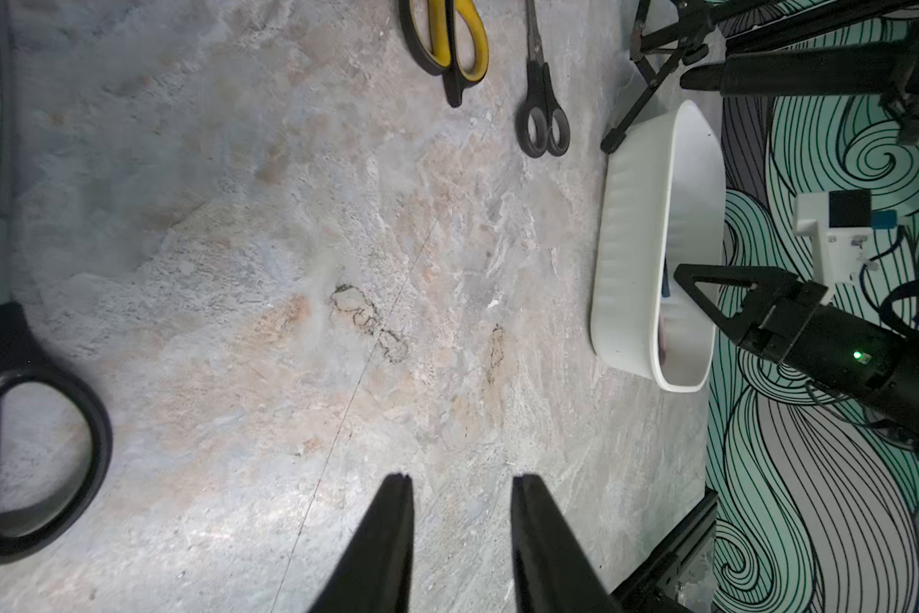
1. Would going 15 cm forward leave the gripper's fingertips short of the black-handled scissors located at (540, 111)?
yes
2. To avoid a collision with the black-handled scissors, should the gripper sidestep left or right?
left
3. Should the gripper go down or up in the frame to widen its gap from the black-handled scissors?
down
